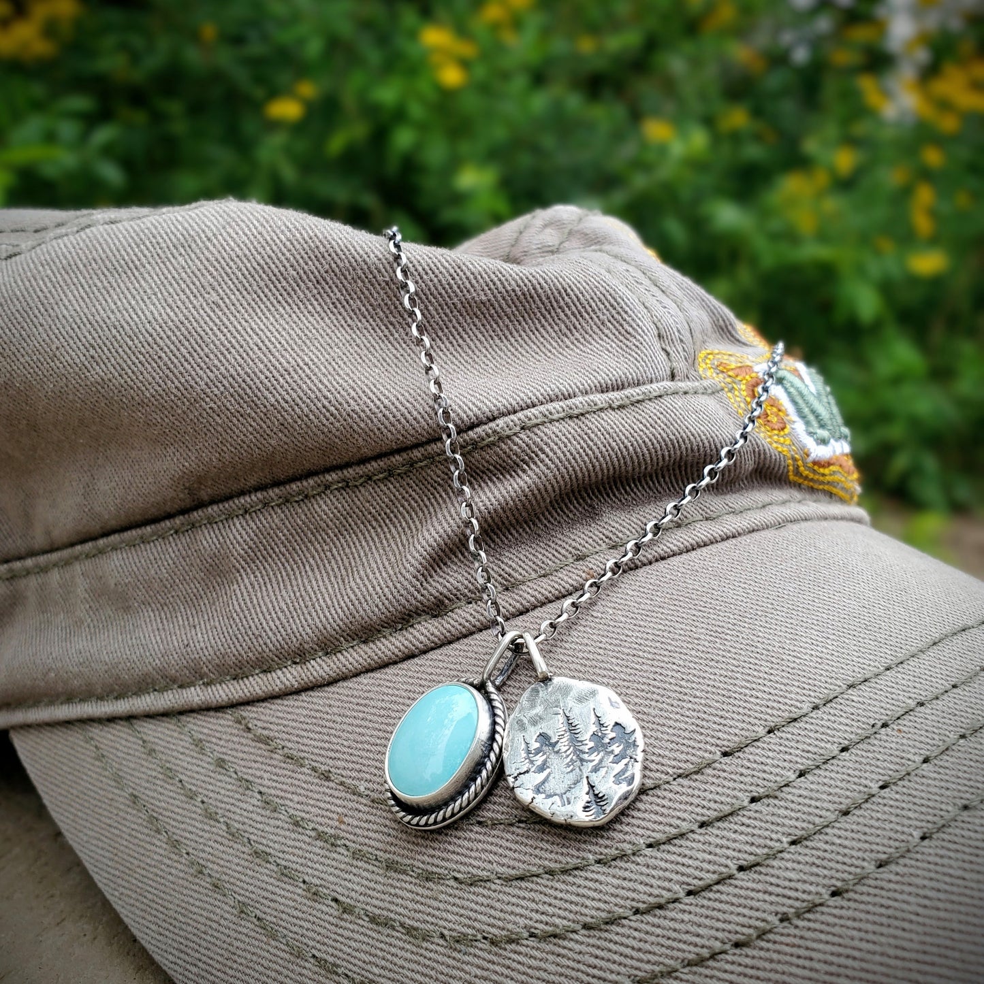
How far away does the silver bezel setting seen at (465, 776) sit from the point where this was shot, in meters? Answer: 0.189 meters
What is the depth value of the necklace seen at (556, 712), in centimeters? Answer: 19.2 centimeters
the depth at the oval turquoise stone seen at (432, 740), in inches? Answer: 7.5 inches
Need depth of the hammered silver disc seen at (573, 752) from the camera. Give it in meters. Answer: 0.187 meters
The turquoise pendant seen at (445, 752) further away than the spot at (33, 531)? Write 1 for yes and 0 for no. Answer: 0
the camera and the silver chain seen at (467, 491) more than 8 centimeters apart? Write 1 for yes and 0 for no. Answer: 1
